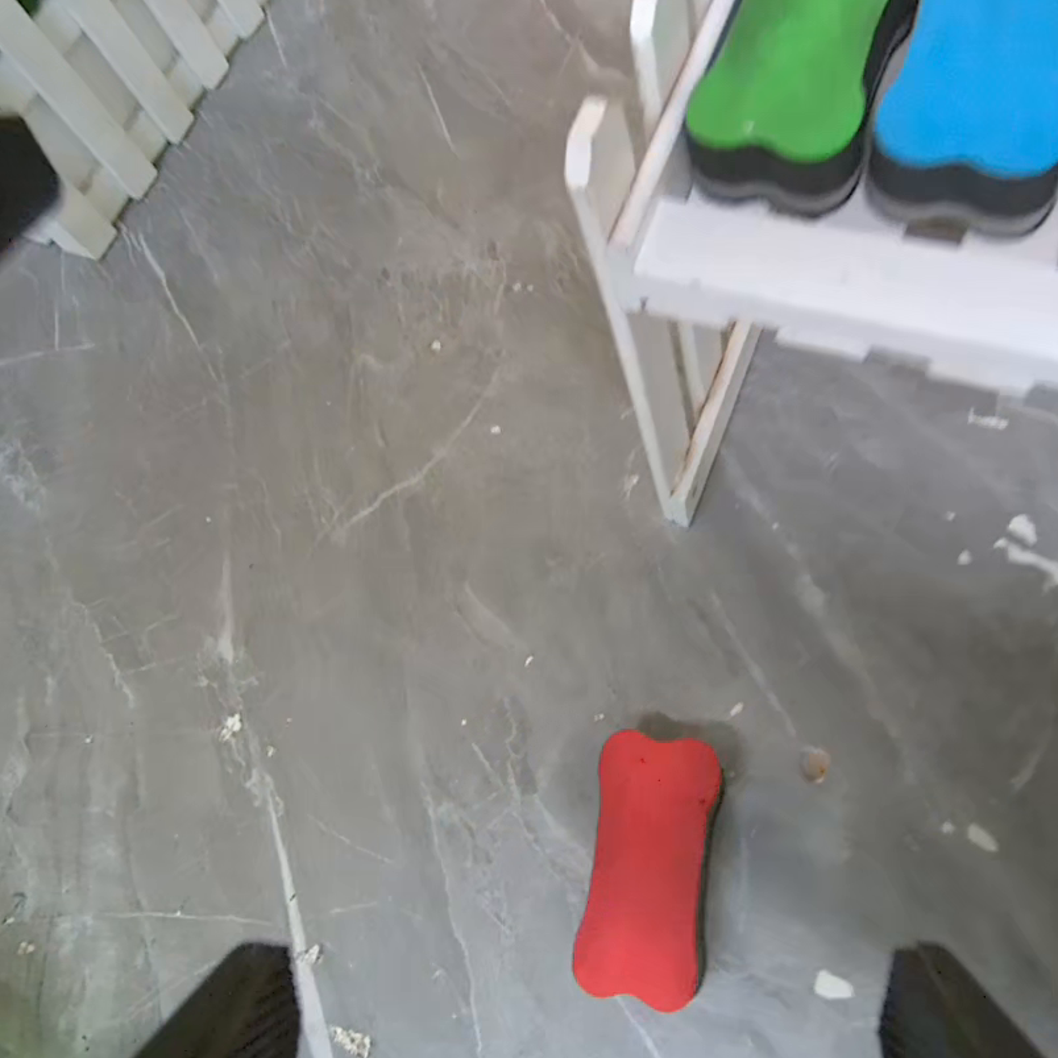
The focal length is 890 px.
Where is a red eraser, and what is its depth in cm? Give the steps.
Pixel: (638, 954)
Edge pixels: (593, 863), (703, 878)
Span in pixels = sqrt((703 - 593)^2 + (878 - 863)^2) = 111 px
Physical span ≈ 3.2 cm
Depth = focal length * physical span / span in pixels = 890 * 3.2 / 111 = 25.7 cm
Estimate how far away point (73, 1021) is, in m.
0.304
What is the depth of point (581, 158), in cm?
17.8
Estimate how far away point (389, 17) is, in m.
0.475
